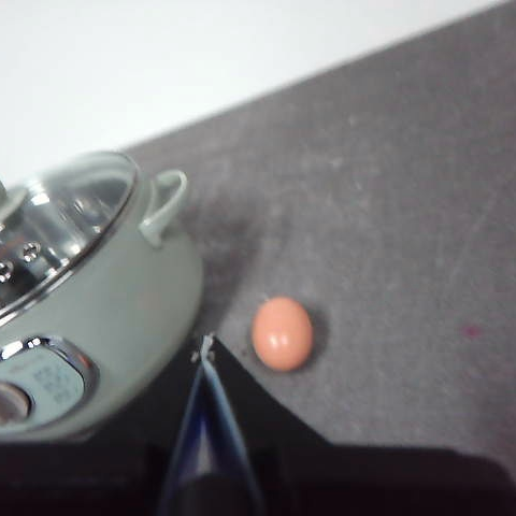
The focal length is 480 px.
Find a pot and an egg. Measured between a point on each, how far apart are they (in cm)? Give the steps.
Pot: pixel (53, 300), depth: about 31.7 cm
Egg: pixel (283, 328), depth: about 33.8 cm
Gap across the image: about 15.5 cm
Depth gap = 33.8 - 31.7 = 2.1 cm
Distance = sqrt(gap across the image^2 + depth gap^2) = sqrt(15.5^2 + 2.1^2) = 15.6 cm
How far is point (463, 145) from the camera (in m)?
0.443
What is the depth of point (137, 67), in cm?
79.3
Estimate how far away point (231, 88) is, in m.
0.784
